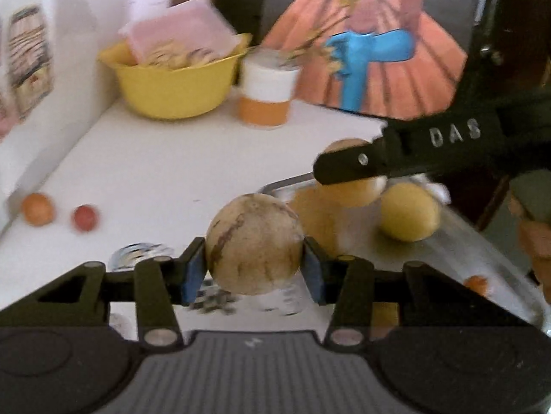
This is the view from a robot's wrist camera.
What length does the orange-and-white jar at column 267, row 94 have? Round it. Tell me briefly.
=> Best guess, 12 centimetres.
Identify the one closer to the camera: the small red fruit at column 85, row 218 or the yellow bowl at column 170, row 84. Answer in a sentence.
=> I'd say the small red fruit.
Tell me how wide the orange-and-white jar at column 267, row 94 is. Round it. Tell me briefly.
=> 8 centimetres wide.
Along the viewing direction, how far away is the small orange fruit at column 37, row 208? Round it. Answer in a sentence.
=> It's 23 centimetres away.
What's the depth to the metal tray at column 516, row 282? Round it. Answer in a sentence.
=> The depth is 23 centimetres.
